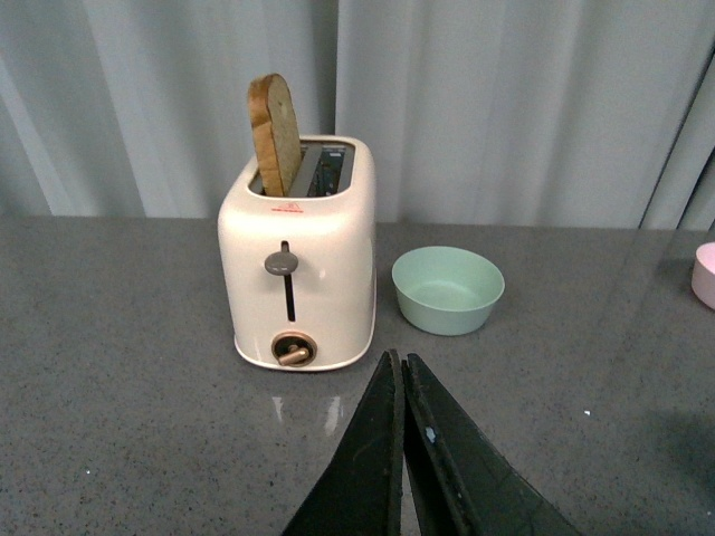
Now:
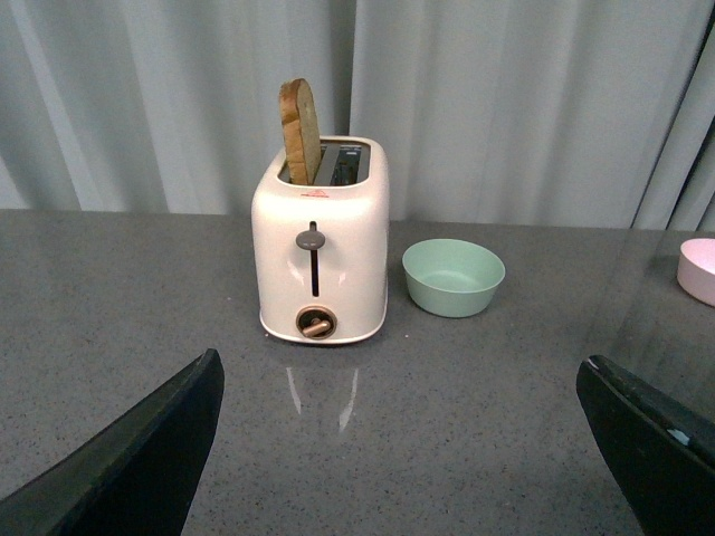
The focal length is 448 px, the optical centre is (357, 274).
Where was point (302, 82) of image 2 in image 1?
[275, 77]
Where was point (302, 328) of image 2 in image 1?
[278, 356]
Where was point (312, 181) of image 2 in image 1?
[288, 189]
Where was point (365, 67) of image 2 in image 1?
[351, 58]
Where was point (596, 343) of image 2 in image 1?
[604, 363]
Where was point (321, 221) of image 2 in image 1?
[294, 240]
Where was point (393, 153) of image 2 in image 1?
[384, 151]
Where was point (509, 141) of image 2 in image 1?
[509, 136]
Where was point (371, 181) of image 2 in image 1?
[352, 192]
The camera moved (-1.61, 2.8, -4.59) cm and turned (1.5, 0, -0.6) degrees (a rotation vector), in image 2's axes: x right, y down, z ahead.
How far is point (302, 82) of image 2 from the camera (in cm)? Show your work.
Match in image 1: (275, 77)
Lens distortion: small
Without the rotation = (275, 77) rotated by (-1.5, 0, 0.6) degrees = (278, 90)
Parallax in x = 278 - 302 = -24 px
Pixels from centre = 278 - 357 = -79 px
Depth = (focal length * move right - pixels from centre * move ahead) / parallax = (448 * (-1.61) - (-79) * (-4.59)) / (-24) = (-721.28 - 362.61) / (-24) = -1083.89 / (-24) = 45.2 cm
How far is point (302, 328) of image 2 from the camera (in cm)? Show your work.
Match in image 1: (278, 356)
Lens distortion: small
Without the rotation = (278, 356) rotated by (-1.5, 0, 0.6) degrees = (277, 367)
Parallax in y = 367 - 328 = 39 px
Pixels from centre = 367 - 274 = 93 px
Depth = (focal length * move down - pixels from centre * move ahead) / parallax = (448 * 2.8 - 93 * (-4.59)) / 39 = (1254.4 - (-426.87)) / 39 = 1681.27 / 39 = 43.1 cm
